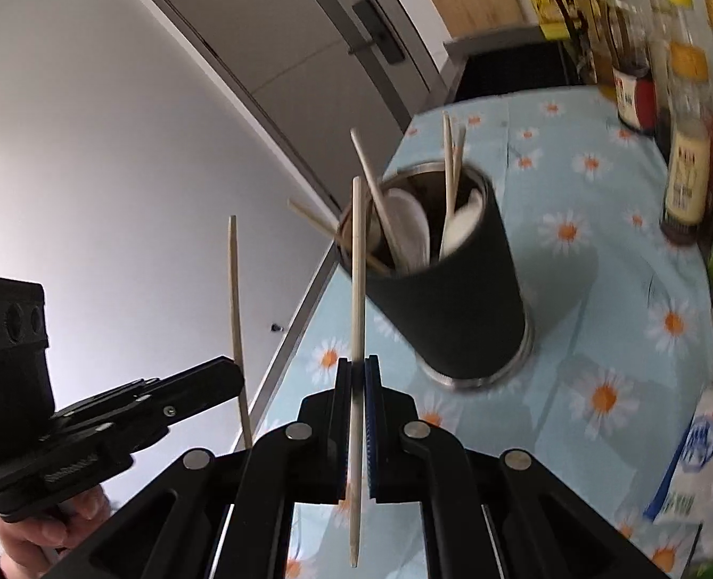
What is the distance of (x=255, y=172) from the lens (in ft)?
5.093

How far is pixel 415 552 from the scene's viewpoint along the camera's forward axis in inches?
8.00

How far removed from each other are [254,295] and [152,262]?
1.841ft

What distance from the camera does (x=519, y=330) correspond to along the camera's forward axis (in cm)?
24.7

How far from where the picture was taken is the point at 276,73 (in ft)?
3.905

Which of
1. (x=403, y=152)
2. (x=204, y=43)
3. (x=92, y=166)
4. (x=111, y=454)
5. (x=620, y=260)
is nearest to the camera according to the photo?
(x=111, y=454)

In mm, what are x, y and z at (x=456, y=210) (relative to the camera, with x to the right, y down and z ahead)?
(67, -53, 210)

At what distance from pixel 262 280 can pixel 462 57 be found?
1355 millimetres

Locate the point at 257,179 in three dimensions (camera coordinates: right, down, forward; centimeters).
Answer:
(-50.9, -56.6, 156.6)

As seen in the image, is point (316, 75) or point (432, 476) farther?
point (316, 75)

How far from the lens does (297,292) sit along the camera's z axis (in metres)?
1.835

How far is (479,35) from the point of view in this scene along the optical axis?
0.751 metres

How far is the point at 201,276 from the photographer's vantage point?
1366 mm

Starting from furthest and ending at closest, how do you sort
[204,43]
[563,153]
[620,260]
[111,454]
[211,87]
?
1. [211,87]
2. [204,43]
3. [563,153]
4. [620,260]
5. [111,454]

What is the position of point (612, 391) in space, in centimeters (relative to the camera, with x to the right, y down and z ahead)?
(20.8, 8.4, 19.6)

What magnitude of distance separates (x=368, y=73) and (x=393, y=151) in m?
0.405

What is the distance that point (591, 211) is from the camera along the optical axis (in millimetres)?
297

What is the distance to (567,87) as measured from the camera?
0.699 meters

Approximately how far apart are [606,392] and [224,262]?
59.88 inches

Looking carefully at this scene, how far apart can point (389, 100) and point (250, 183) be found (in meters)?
0.801

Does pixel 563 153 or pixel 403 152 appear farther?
pixel 403 152

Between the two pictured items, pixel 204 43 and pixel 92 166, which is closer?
pixel 92 166

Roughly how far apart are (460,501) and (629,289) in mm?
296
